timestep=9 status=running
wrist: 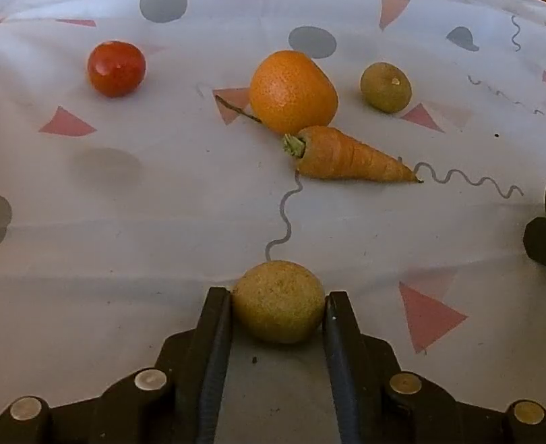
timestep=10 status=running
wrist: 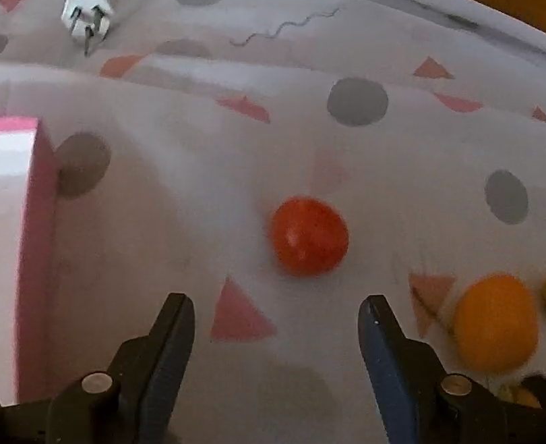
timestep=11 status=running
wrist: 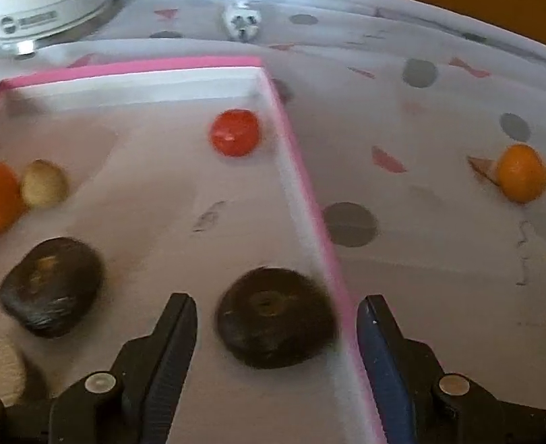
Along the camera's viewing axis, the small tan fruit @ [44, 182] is 18.2cm out.
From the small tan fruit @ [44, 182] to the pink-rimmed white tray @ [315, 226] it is 13.2cm.
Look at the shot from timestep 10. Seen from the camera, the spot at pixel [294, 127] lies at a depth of 18.7cm.
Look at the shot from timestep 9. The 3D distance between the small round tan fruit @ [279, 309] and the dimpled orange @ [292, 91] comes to 9.3cm.
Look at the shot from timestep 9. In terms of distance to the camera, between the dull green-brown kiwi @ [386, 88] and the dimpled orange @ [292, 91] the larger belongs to the dull green-brown kiwi.
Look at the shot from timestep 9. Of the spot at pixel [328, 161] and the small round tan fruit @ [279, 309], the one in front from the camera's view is the small round tan fruit @ [279, 309].
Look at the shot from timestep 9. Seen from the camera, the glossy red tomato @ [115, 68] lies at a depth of 17.1cm.
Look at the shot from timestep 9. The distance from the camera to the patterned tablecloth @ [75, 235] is 12.9cm.
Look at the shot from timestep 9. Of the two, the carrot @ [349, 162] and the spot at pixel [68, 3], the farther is the spot at pixel [68, 3].
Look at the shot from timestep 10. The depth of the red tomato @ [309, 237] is 14.5cm.
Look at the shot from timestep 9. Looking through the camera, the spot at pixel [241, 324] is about 11.7cm away.
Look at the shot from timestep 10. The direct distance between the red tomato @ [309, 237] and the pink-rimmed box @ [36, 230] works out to 9.5cm.
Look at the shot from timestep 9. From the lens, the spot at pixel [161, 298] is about 12.1cm away.
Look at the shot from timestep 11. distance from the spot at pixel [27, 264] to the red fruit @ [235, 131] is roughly 12.6cm
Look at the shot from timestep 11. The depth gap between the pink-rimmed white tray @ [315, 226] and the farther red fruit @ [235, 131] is 4.4cm.
